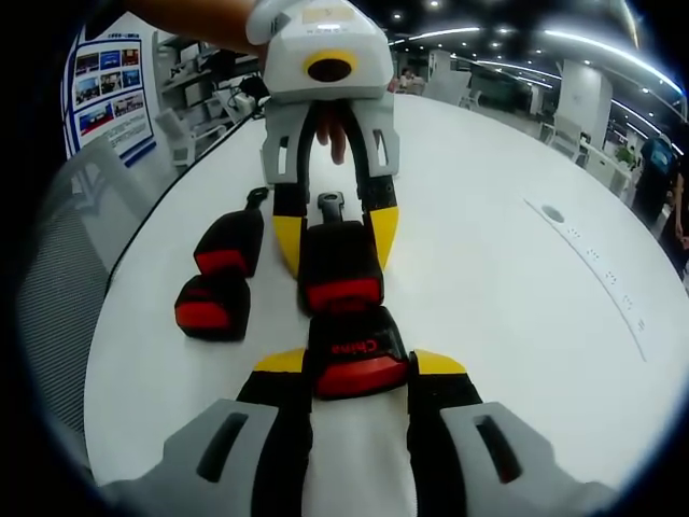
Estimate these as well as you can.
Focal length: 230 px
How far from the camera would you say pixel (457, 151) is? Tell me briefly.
38 centimetres from the camera.
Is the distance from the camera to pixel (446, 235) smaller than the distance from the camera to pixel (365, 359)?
No
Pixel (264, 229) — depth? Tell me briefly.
21 centimetres.
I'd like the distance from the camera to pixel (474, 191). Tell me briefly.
26 centimetres from the camera.
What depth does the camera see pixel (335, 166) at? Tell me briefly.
32 centimetres or so.
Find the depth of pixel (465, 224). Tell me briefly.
Maybe 21 centimetres.
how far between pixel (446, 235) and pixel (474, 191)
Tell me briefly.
I'd say 12 centimetres.
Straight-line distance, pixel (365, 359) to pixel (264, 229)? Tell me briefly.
16 centimetres or so.
